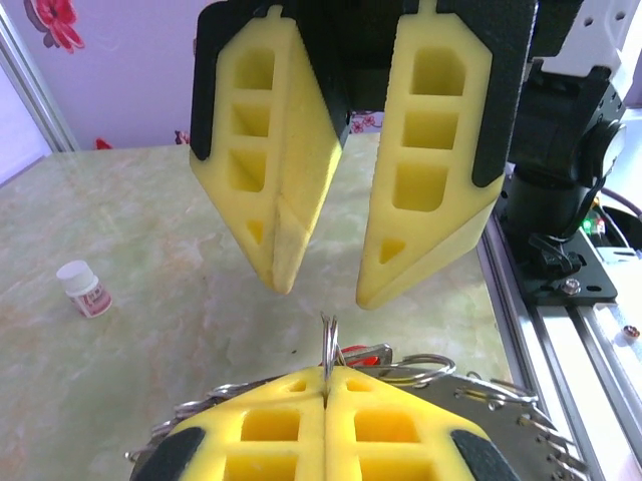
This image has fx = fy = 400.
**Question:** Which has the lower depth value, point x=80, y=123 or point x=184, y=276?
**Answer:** point x=184, y=276

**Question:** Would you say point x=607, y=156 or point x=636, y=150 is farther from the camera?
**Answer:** point x=636, y=150

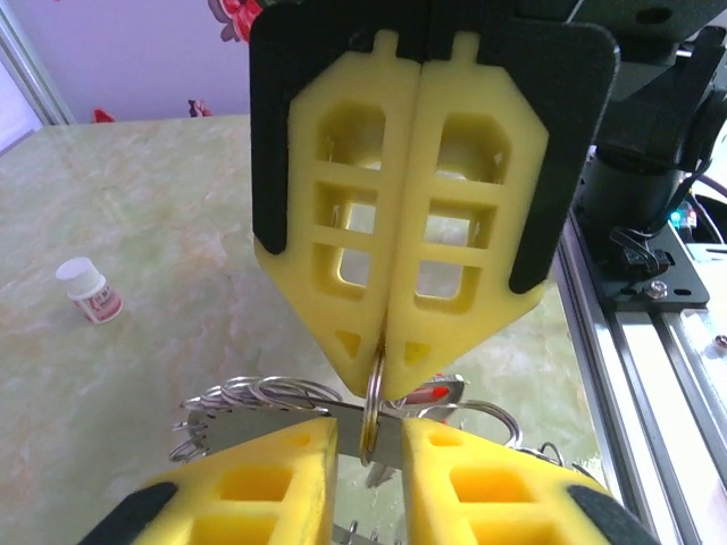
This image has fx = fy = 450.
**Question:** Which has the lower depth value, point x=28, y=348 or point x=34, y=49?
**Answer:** point x=28, y=348

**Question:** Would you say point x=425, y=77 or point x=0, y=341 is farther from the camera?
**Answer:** point x=0, y=341

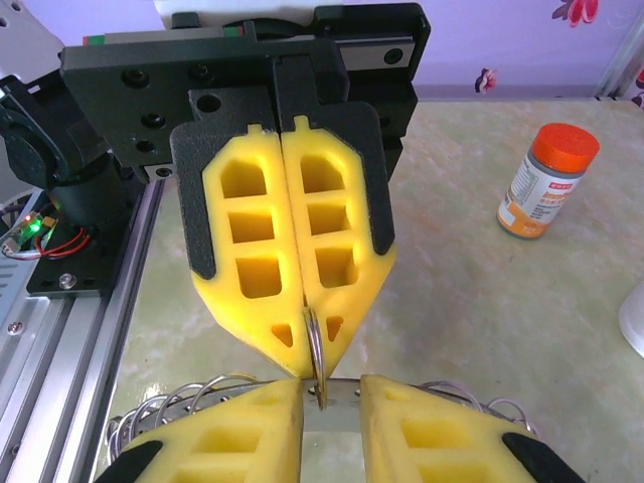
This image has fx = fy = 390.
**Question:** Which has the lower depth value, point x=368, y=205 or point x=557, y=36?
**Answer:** point x=368, y=205

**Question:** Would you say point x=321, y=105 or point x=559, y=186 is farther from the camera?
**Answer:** point x=559, y=186

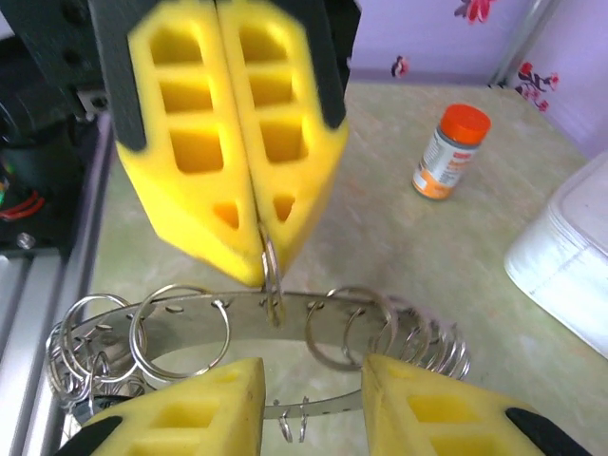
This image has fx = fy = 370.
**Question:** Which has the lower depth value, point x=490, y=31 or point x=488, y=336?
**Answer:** point x=488, y=336

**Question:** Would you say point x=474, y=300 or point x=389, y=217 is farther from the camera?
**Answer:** point x=389, y=217

